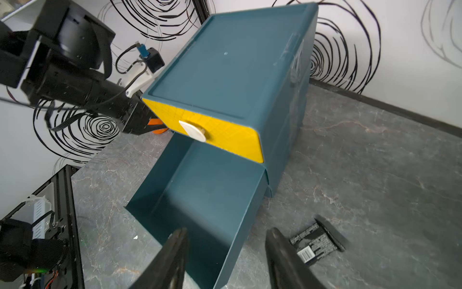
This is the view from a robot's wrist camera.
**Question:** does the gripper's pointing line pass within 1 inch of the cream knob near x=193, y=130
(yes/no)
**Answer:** no

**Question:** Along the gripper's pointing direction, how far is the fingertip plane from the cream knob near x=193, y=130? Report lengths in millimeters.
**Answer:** 131

